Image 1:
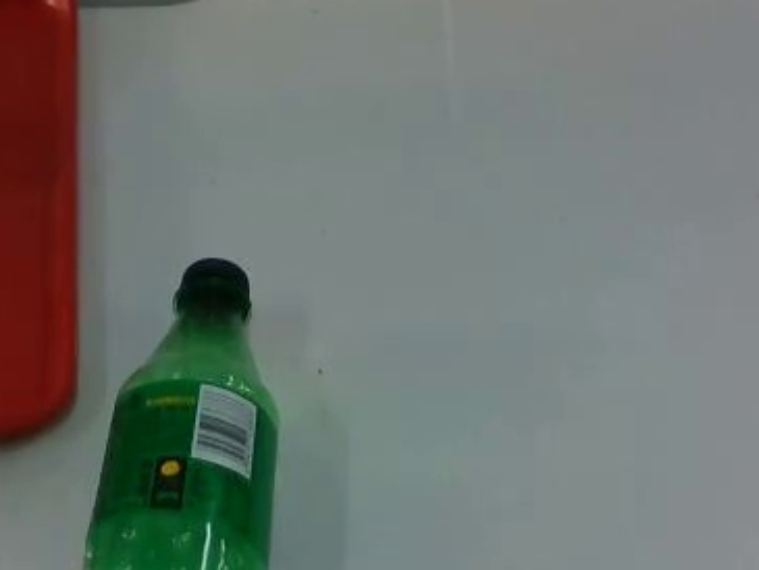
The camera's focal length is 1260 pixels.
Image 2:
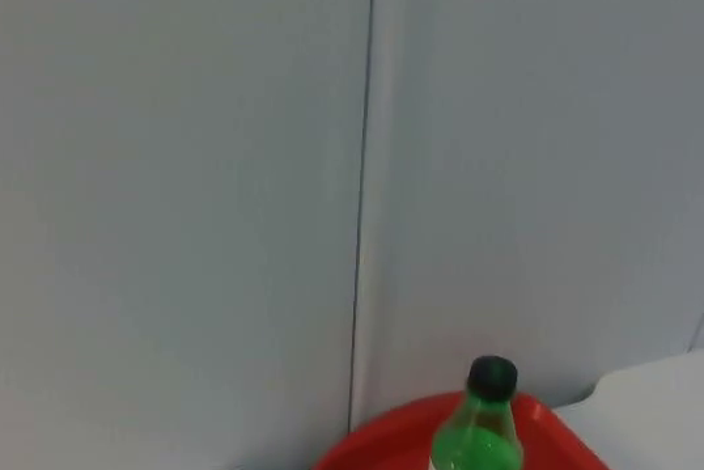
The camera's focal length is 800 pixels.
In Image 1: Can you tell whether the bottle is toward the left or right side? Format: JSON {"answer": "left"}
